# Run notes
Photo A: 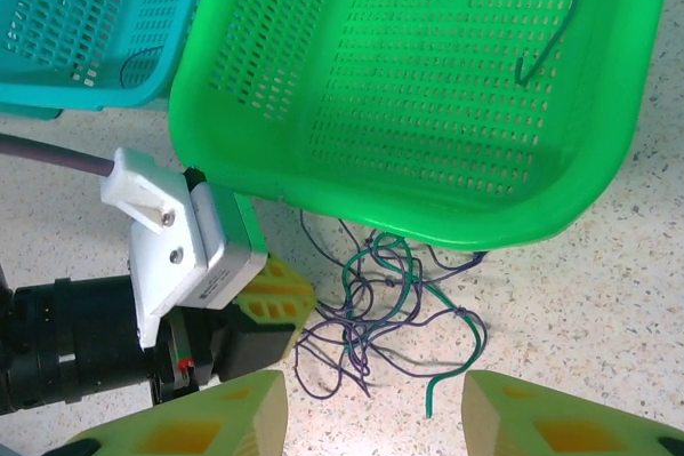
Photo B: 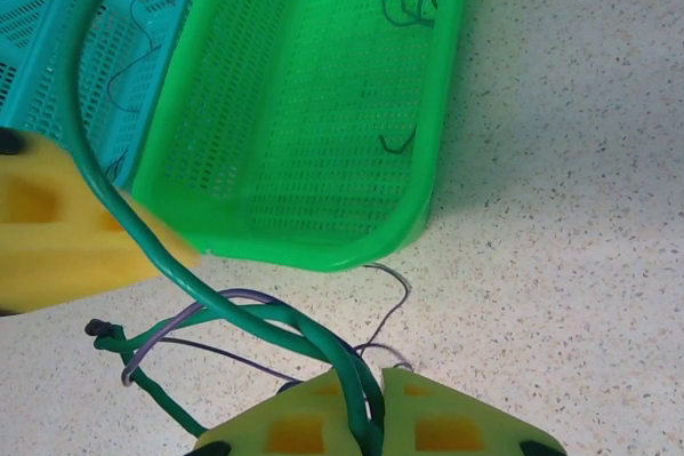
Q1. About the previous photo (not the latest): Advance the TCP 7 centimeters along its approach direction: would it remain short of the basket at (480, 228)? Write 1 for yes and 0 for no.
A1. 1

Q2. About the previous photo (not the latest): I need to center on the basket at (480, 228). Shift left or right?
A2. Right, that's it.

